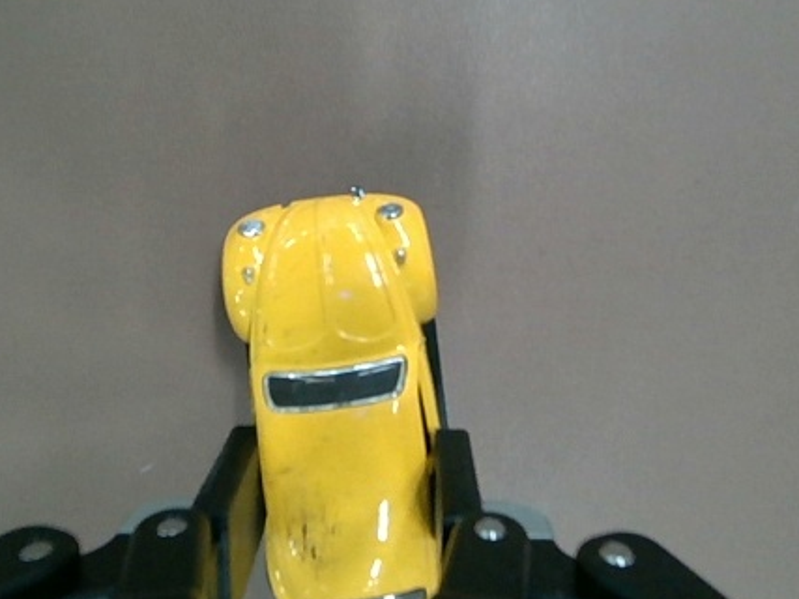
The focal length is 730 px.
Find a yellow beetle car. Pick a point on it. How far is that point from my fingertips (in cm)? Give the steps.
Where the fingertips would meet: pixel (353, 470), depth ≈ 16.4 cm
Yellow beetle car: pixel (328, 277), depth ≈ 14.7 cm
Ahead = object depth - fingertip depth = 14.7 - 16.4 = -1.7 cm
Right of the fingertips ≈ -0.4 cm
Down from the fingertips ≈ -4.5 cm
Distance = √(ahead² + right² + down²) = √((-1.7)² + (-0.4)² + (-4.5)²) = 4.8 cm
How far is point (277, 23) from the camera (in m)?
0.187
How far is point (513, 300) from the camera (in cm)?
19.3
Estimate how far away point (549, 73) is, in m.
0.191
